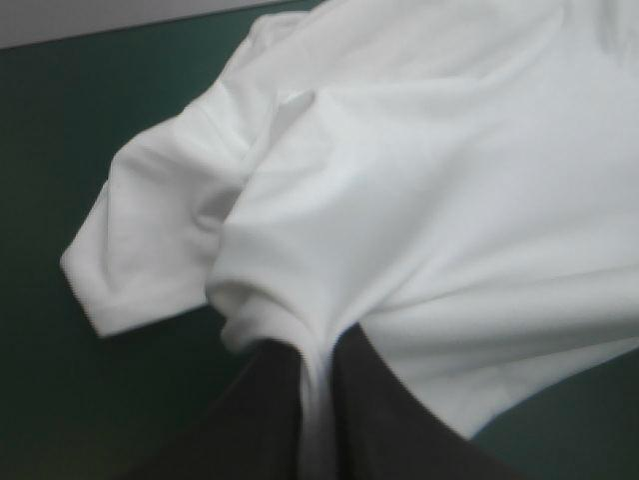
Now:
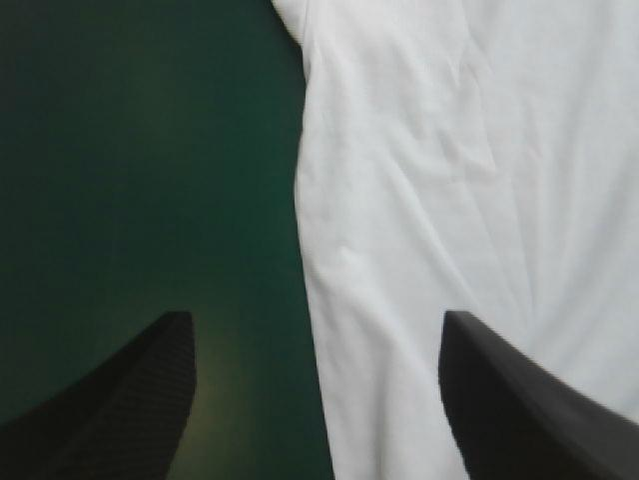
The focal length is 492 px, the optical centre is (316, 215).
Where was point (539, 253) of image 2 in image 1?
out of view
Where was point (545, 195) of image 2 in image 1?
out of view
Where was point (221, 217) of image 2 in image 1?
out of view
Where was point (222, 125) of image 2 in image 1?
out of view
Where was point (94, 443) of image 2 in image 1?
on the gripper
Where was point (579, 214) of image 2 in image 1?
out of view
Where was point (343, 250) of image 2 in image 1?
out of view
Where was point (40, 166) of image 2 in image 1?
out of view
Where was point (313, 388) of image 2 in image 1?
out of view
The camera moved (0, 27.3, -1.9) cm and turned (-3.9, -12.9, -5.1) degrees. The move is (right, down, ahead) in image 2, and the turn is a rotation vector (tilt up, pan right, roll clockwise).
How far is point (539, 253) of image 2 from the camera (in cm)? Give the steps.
Same point in image 1: out of view, so can't triangulate
Depth by eye ≈ 27.1 cm
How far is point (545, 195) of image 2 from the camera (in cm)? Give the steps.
Same point in image 1: out of view, so can't triangulate
Depth by eye ≈ 27.7 cm
